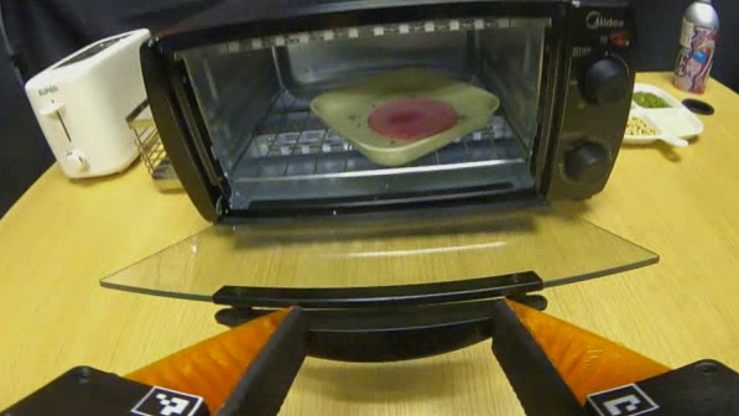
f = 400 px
Operator: From the camera, how far is the spot at [126, 187] in cm? No need to be exact. Answer in a sentence.
Robot: The range from the camera to the spot at [126, 187] is 42 cm.
Operator: What's the distance to the spot at [667, 167] from the camera position in cm? No need to be exact. Answer in a sentence.
Robot: Seen from the camera, the spot at [667, 167] lies at a depth of 32 cm.
Operator: Depth reading at the spot at [530, 379] in cm? No need to be exact. Answer in a sentence.
Robot: From the viewpoint of this photo, the spot at [530, 379] is 11 cm away.
Operator: Of the spot at [727, 120] and the spot at [505, 359], which lies nearer to the camera? Answer in a sentence.
Robot: Of the spot at [727, 120] and the spot at [505, 359], nearest the camera position is the spot at [505, 359].
Operator: What's the depth of the spot at [227, 73] in this frame in cm? No need to be exact. Answer in a sentence.
Robot: The spot at [227, 73] lies at roughly 30 cm from the camera.
Operator: Depth of the spot at [477, 206] from the viewer in cm? No need to be exact. Answer in a sentence.
Robot: The spot at [477, 206] lies at roughly 30 cm from the camera.
